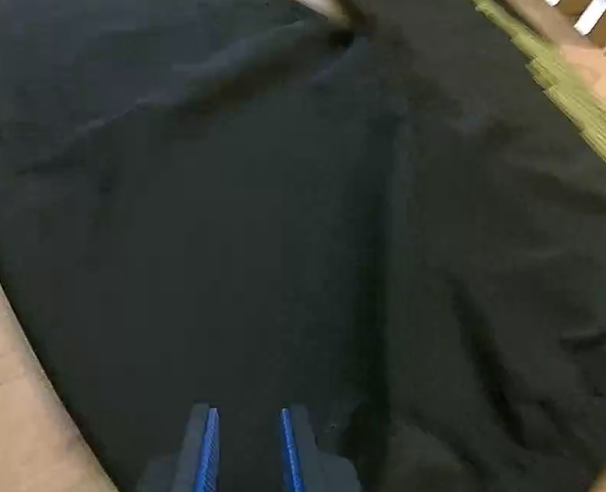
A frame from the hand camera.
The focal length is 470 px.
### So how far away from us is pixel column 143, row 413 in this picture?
127 mm.

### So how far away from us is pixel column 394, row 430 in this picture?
142 mm.

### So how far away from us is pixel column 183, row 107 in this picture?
184 mm.

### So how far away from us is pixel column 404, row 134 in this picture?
209 mm.

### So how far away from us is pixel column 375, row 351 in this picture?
156 mm.

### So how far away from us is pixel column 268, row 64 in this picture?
210 mm.

